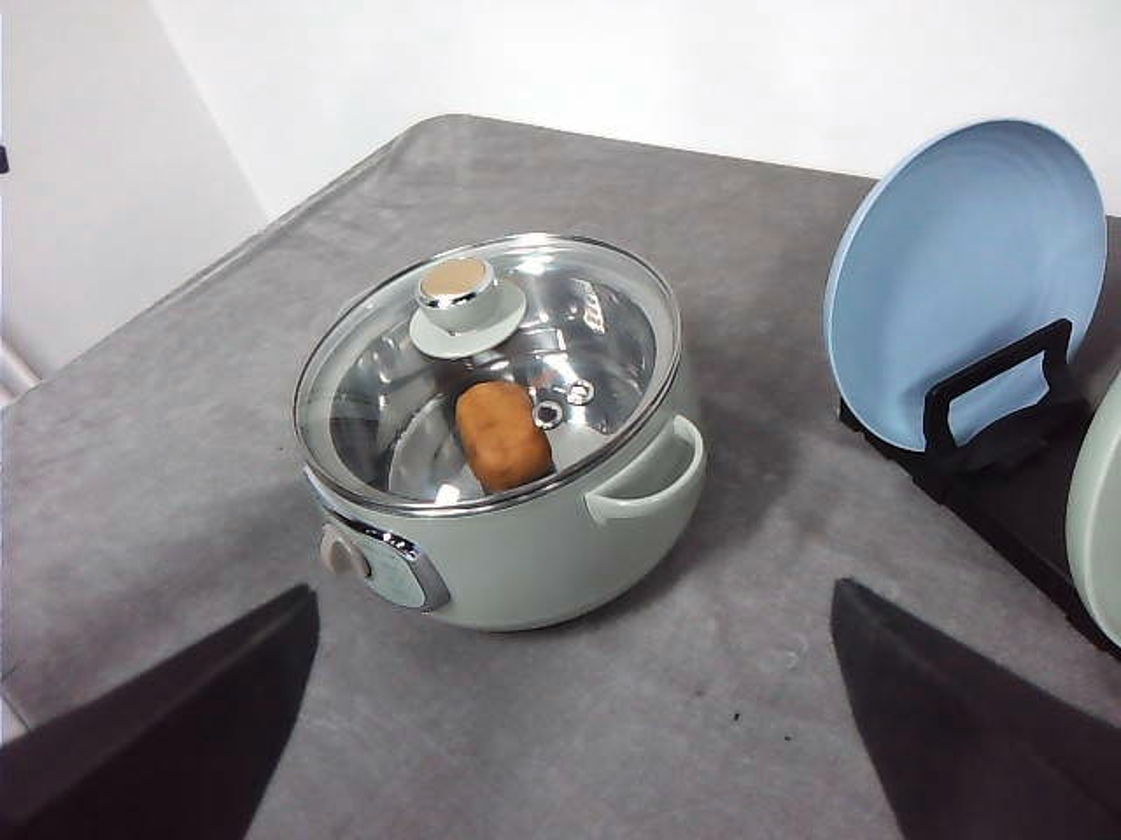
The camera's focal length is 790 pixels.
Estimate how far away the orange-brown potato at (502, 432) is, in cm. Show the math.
True size ≈ 4.8 cm
Edge pixels: (464, 449), (533, 420)
Size in pixels = √((533 − 464)² + (449 − 420)²) = 75 px
Distance = focal length × true size ÷ size in pixels = 790 × 4.8 ÷ 75 = 50.6 cm
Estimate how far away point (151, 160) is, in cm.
142.7
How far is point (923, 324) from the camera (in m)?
0.497
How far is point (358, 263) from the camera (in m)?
0.850
